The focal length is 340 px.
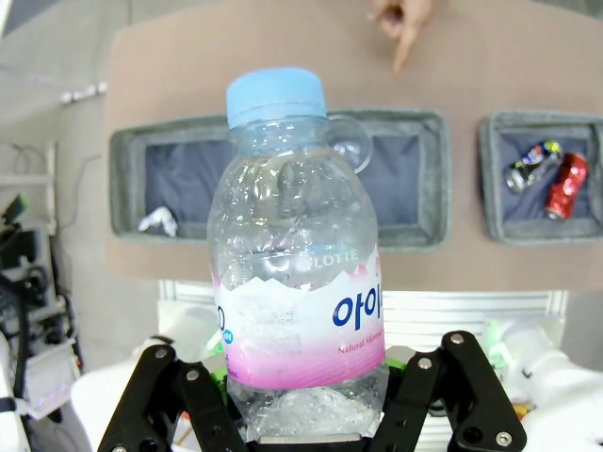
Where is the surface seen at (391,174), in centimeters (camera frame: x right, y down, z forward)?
(16.1, -10.2, 58.5)

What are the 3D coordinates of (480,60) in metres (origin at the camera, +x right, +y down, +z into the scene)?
(0.340, -0.323, 0.528)

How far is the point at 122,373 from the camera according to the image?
50.9 cm

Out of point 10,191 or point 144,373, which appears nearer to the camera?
point 144,373

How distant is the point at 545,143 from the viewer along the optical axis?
0.490 metres

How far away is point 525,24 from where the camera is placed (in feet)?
1.619

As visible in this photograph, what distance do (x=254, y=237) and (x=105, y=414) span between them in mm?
567

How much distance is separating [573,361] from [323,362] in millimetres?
2020

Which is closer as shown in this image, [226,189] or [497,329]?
[226,189]

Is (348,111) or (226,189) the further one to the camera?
(348,111)

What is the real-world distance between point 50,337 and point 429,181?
2.480 meters

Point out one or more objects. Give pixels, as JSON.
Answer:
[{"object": "clear bottle", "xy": [300, 273]}]

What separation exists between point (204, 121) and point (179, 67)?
0.176 metres

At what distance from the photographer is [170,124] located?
59.9cm

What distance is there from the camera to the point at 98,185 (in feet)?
5.684

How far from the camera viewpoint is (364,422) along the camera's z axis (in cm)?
9.5

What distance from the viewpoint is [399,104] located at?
572mm

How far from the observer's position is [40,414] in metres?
1.607
